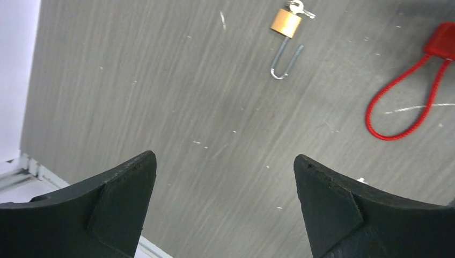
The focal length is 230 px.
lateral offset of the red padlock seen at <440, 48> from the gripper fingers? right by 9.0 inches
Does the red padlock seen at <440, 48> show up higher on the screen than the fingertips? yes
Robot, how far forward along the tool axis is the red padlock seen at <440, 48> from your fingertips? 5.6 inches
